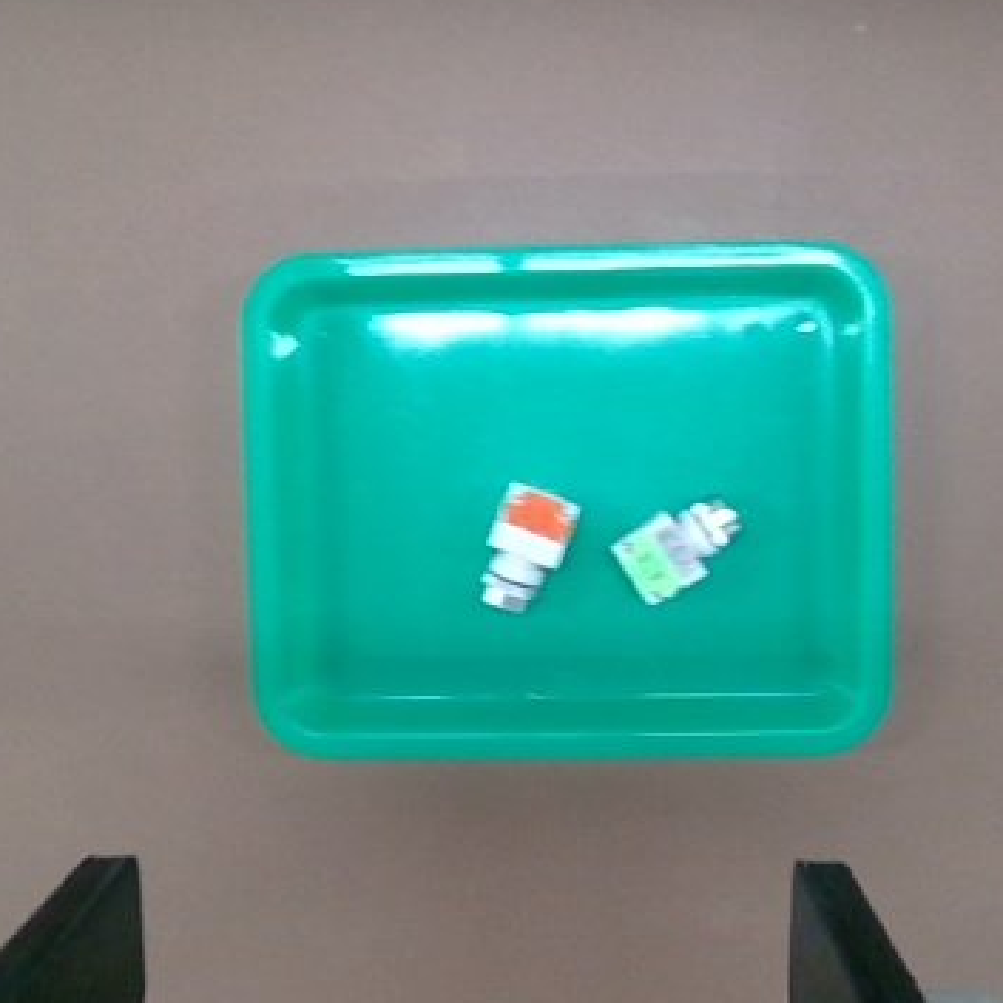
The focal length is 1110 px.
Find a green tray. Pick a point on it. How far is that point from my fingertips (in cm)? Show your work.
Where the fingertips would meet: at (471, 886), depth ~ 16.4 cm
Green tray: at (640, 379), depth ~ 59.0 cm
Ahead = object depth - fingertip depth = 59.0 - 16.4 = 42.6 cm
Right of the fingertips ~ 6.4 cm
Down from the fingertips ~ -11.1 cm
Total distance = sqrt(ahead**2 + right**2 + down**2) = sqrt(42.6**2 + 6.4**2 + (-11.1)**2) = 44.5 cm
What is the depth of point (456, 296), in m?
0.584
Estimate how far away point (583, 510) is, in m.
0.598
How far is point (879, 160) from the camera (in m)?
0.575
